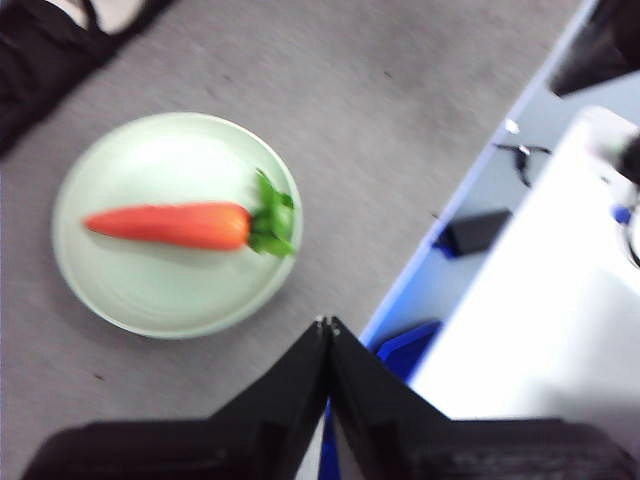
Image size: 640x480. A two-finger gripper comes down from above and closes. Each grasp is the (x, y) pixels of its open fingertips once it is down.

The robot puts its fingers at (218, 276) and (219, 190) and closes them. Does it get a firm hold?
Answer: Yes

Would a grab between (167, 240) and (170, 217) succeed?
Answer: No

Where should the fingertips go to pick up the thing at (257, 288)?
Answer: [[153, 263], [227, 192]]

